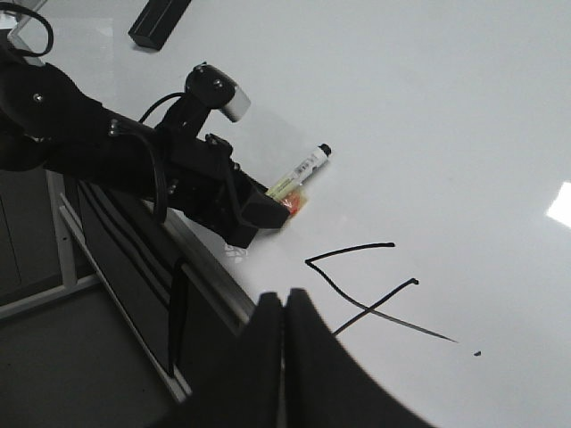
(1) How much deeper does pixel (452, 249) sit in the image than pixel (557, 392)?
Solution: Around 6.2 cm
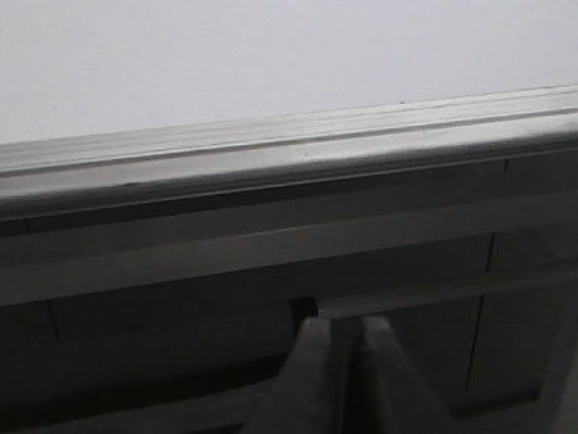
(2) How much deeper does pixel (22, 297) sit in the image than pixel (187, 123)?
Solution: Around 4.6 cm
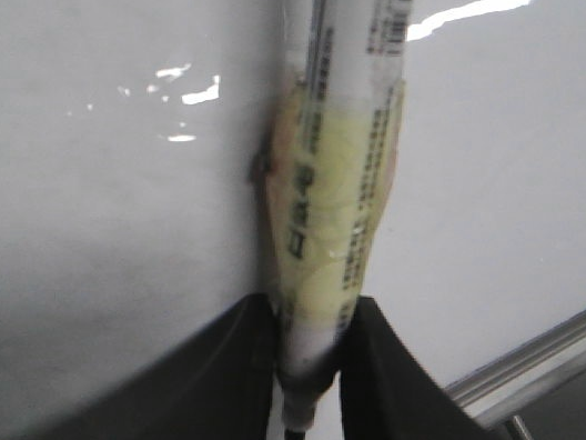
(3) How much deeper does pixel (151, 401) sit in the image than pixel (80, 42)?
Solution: Around 2.7 cm
